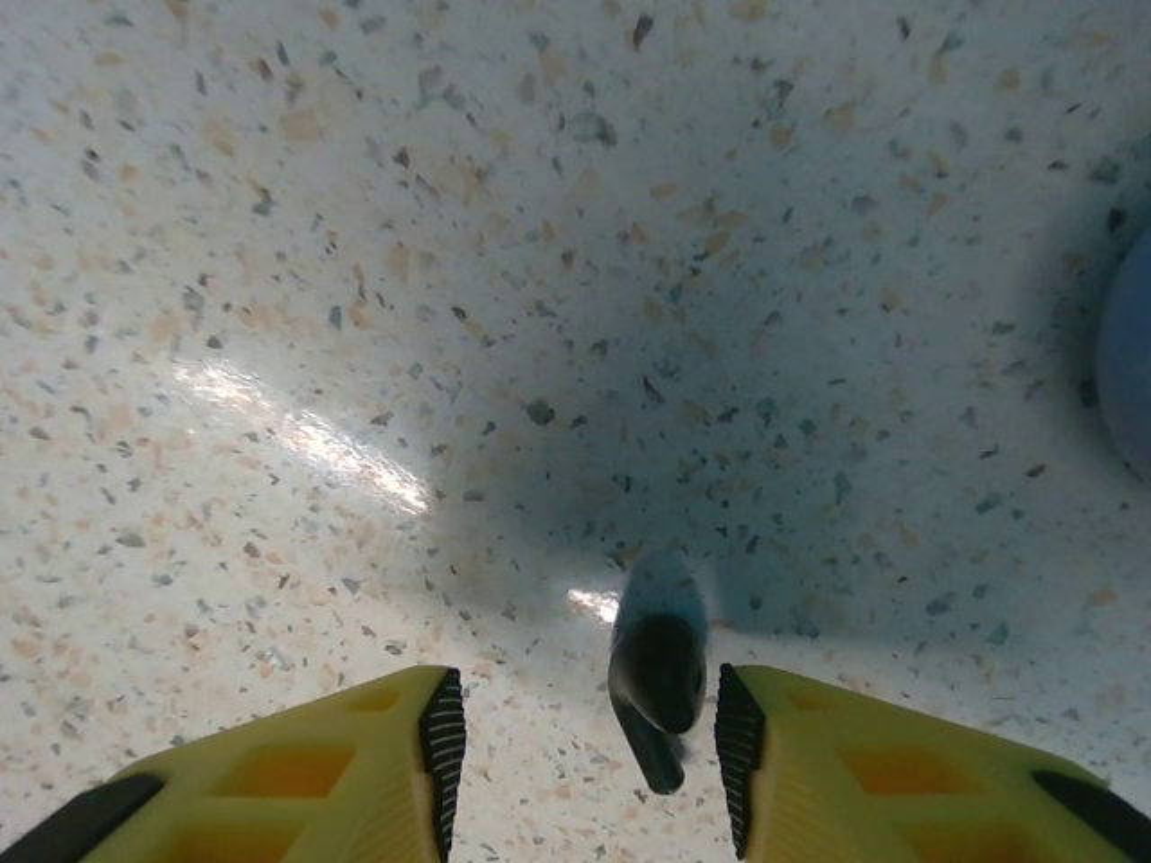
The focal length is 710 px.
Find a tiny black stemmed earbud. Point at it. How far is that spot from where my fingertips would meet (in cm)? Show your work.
Where the fingertips would meet: at (588, 700), depth ≈ 9.3 cm
Tiny black stemmed earbud: at (657, 682), depth ≈ 9.5 cm
Forward = object depth - fingertip depth = 9.5 - 9.3 = 0.2 cm
Right of the fingertips ≈ 0.9 cm
Down from the fingertips ≈ -0.2 cm
Straight-line distance = √(forward² + right² + down²) = √(0.2² + 0.9² + (-0.2)²) = 0.9 cm
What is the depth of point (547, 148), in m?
0.09
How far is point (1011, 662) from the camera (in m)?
0.10
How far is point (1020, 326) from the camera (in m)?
0.09
